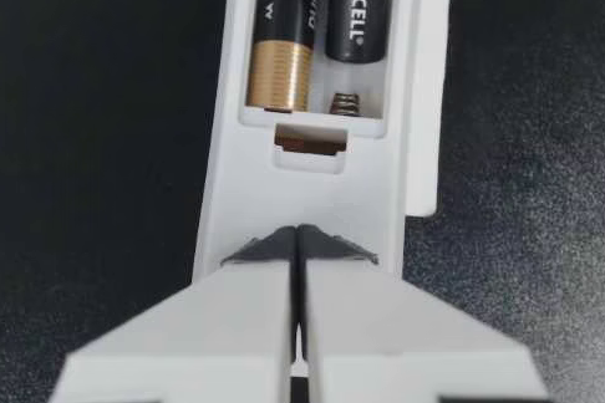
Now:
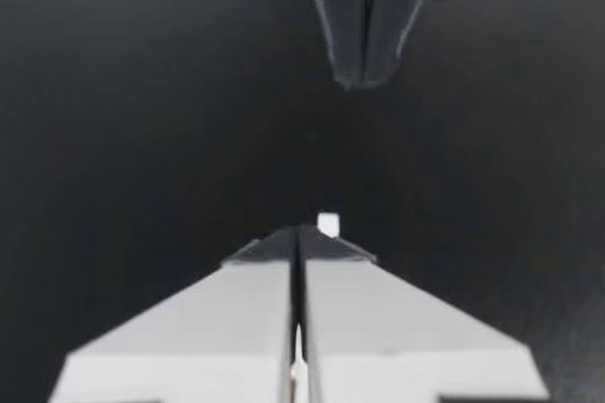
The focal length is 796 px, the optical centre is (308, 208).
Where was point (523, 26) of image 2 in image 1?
out of view
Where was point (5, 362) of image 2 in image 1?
out of view
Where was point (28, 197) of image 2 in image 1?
out of view
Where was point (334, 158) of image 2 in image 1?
out of view
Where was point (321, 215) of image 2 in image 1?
out of view
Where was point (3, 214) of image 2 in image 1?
out of view
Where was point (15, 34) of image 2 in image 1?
out of view
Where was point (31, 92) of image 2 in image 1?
out of view
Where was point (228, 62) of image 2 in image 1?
out of view
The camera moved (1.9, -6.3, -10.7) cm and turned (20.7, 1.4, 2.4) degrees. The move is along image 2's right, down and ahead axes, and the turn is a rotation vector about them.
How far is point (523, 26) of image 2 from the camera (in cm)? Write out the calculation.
In image 1: out of view, so can't triangulate
Depth: about 39.3 cm
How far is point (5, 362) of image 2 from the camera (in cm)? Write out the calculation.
In image 1: out of view, so can't triangulate
Depth: about 31.9 cm
